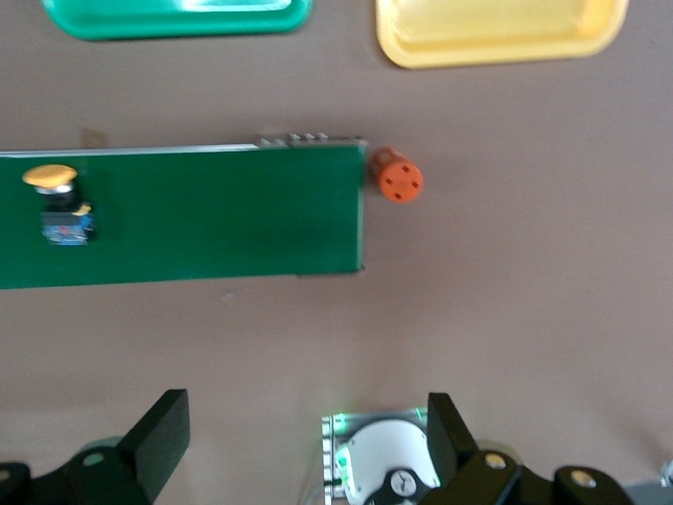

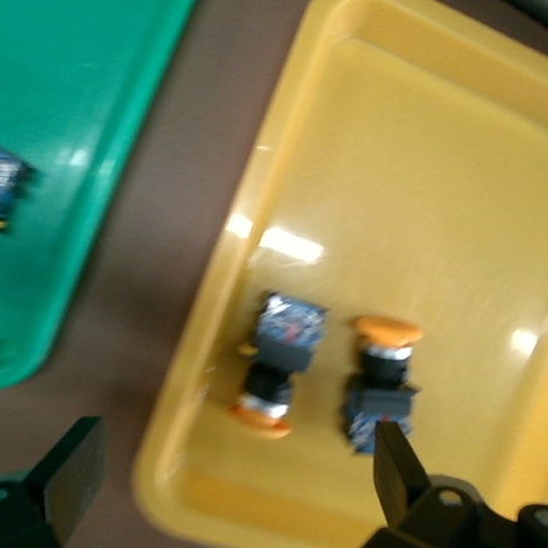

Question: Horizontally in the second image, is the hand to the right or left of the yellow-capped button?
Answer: left

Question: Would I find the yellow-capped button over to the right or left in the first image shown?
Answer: left

